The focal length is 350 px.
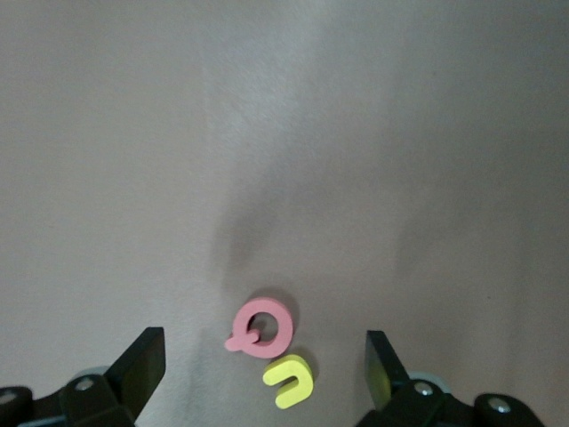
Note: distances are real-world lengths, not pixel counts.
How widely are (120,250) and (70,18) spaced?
0.14 m

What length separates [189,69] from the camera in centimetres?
19.1

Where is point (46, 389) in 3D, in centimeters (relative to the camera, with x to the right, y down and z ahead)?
(-14.0, 10.0, 20.0)

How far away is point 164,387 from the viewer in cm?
19.6

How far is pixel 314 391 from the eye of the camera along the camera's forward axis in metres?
0.19

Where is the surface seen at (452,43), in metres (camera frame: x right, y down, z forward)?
(0.088, -0.094, 0.183)

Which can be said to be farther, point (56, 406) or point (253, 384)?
point (253, 384)

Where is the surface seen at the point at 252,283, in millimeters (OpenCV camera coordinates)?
(-19, 37, 191)

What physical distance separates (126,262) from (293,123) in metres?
0.12

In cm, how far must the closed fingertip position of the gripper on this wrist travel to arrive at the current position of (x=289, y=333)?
2.3

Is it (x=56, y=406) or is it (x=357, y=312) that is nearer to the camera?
(x=56, y=406)

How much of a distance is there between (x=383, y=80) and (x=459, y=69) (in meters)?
0.04

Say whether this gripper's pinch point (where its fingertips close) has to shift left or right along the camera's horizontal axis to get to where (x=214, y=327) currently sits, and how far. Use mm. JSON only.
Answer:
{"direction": "left", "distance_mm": 30}

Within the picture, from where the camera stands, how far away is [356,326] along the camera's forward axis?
0.620ft

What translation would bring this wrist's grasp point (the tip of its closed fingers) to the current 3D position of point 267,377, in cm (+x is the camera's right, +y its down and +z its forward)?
(-0.1, 2.4, 2.1)

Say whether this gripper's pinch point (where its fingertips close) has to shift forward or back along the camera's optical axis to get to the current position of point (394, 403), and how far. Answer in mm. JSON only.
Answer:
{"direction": "back", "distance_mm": 68}

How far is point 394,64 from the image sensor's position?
185mm

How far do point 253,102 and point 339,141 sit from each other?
0.05 m

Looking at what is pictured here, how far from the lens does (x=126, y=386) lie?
116mm

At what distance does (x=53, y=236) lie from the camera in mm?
197

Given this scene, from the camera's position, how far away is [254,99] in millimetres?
190

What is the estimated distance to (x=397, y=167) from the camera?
0.19 meters

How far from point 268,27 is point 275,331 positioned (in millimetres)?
168

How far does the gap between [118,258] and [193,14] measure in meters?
0.14

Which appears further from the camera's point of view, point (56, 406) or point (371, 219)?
point (371, 219)
